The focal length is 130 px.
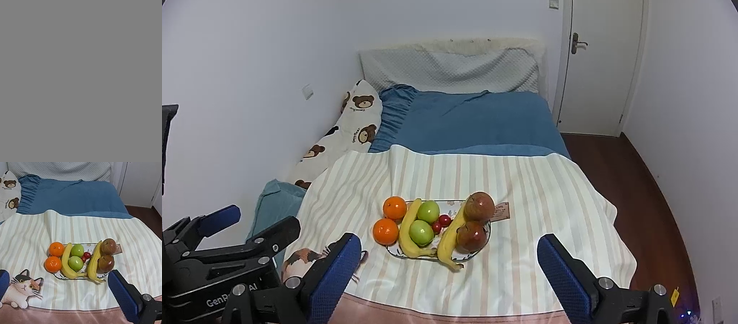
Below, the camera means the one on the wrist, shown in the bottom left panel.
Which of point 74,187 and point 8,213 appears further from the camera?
point 74,187

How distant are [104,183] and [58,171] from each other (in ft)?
2.245

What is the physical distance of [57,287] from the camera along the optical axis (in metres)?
0.448

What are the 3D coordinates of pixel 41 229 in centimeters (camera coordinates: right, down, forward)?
(-20.3, -6.9, 61.8)

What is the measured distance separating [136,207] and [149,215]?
32.2 cm

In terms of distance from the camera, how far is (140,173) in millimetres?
1788

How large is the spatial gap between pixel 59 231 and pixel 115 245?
0.280m

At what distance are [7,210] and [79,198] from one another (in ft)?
2.591

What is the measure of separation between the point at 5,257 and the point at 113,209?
1.097 metres

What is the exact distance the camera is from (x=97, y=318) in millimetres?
422

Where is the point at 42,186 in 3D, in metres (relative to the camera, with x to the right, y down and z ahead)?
(-0.480, -0.725, 1.448)

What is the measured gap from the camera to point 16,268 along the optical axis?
467 mm

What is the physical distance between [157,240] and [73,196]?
1050 mm

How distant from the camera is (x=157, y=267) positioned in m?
0.545

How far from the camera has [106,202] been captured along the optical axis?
1.335 metres

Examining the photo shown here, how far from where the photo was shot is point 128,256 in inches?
22.39

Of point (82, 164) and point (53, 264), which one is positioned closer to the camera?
point (53, 264)

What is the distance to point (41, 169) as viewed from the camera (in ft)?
4.907

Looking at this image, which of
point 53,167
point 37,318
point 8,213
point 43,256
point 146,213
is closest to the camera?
point 37,318

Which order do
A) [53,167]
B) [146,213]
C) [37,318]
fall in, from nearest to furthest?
1. [37,318]
2. [53,167]
3. [146,213]

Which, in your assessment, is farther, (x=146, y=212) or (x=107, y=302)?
(x=146, y=212)

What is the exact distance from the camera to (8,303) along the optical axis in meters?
0.365

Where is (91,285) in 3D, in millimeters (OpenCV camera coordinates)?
(48, 168, 484)
